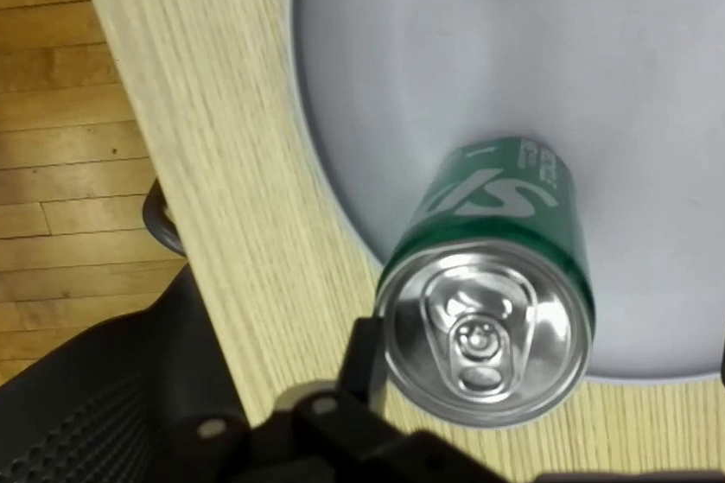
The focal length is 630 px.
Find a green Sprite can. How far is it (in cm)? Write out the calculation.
Location: (484, 304)
Opposite edges: (375, 305), (586, 266)
Size in pixels = √((586 − 375)² + (305 − 266)²) = 215 px
Real size ≈ 5.4 cm
Distance = focal length × real size ÷ size in pixels = 630 × 5.4 ÷ 215 = 15.8 cm
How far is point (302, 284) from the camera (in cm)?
27.1
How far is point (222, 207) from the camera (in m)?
0.259
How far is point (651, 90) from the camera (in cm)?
22.9
